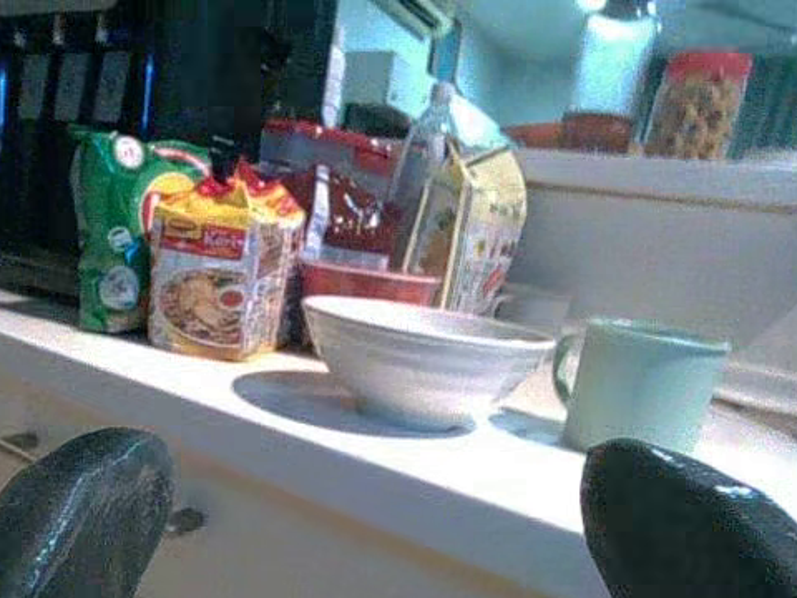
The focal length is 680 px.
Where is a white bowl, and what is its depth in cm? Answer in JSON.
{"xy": [422, 369], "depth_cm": 38.4}
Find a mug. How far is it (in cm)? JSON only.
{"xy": [648, 377], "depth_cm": 40.2}
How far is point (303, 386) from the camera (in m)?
0.50
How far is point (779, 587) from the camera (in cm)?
6.3
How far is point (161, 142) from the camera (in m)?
0.60
